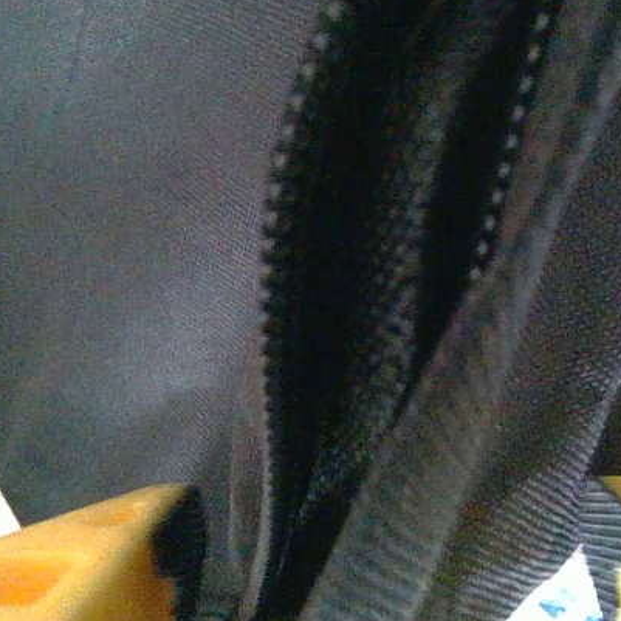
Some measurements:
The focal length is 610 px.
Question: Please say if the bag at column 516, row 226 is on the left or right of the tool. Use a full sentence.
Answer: Horizontally, the bag at column 516, row 226 is offset from the gripper to the right.

